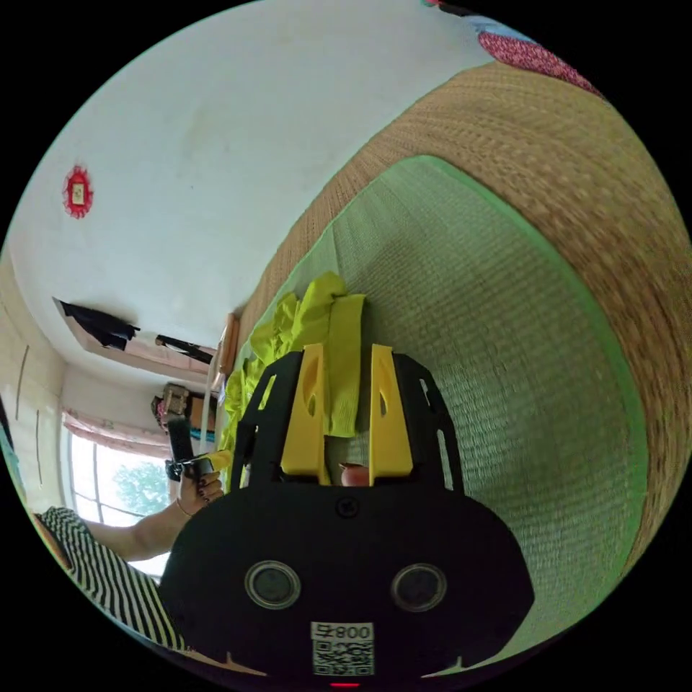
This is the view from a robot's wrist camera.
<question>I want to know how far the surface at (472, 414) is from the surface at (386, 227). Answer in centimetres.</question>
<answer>23.8 centimeters</answer>
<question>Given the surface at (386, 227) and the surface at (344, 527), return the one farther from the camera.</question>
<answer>the surface at (386, 227)</answer>
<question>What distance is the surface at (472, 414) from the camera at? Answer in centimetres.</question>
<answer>11.6 centimeters</answer>
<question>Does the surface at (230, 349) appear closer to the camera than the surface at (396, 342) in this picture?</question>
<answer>no</answer>
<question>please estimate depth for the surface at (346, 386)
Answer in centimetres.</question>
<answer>18.9 centimeters</answer>
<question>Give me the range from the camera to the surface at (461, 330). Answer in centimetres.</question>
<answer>13.6 centimeters</answer>
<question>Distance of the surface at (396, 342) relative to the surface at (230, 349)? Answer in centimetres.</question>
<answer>94.8 centimeters</answer>
